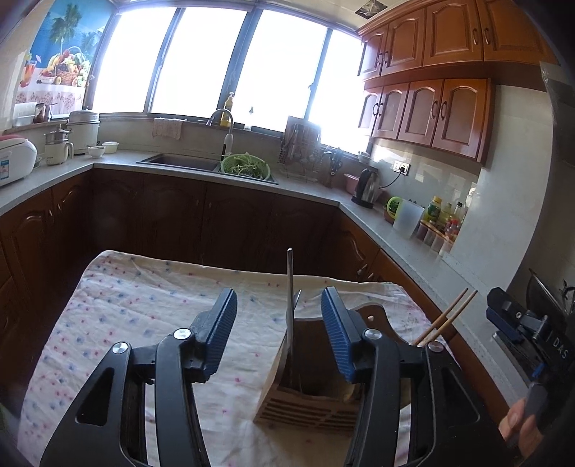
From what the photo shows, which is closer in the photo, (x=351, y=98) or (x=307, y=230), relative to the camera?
(x=307, y=230)

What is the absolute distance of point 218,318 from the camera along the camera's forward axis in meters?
0.09

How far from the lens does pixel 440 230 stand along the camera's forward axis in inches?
36.78

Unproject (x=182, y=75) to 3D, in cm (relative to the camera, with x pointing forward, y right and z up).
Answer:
(133.3, -76.7, 129.6)

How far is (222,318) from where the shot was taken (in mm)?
92

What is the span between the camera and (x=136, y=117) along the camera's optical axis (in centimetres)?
130.1

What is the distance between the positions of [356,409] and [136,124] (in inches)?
74.45

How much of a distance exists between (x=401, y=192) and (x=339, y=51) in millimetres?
1351

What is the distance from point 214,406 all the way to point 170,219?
106.0cm

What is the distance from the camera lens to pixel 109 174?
3.009 ft

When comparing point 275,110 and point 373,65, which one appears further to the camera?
point 275,110

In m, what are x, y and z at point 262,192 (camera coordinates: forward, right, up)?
(1.115, -0.074, 0.221)

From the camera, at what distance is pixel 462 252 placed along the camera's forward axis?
683mm

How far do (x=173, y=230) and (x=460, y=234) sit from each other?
1.42 meters

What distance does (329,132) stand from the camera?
1.70 m

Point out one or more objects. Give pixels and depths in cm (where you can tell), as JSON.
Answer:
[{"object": "crumpled white cloth", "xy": [144, 305], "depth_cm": 32.1}, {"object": "wooden holder", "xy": [309, 402], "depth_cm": 15.7}, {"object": "slim metal utensil", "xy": [289, 287]}]

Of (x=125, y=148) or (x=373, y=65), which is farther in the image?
(x=125, y=148)

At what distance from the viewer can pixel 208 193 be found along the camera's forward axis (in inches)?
42.27
